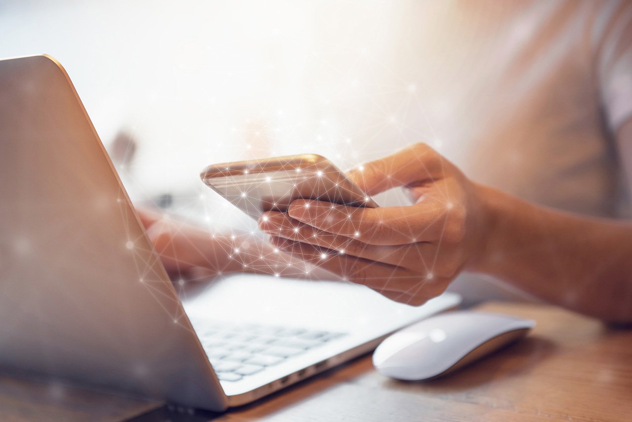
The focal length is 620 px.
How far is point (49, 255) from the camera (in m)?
0.328
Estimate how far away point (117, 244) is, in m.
0.303
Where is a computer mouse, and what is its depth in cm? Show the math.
Location: (446, 343)
Opposite edges: (373, 363), (533, 320)
Size in the image = √((533 − 373)² + (363 − 320)²) = 166 px
Physical size ≈ 10.3 cm
Distance from the camera = focal length × physical size ÷ size in the image = 620 × 10.3 ÷ 166 = 38.5 cm
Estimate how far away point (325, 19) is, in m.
0.553
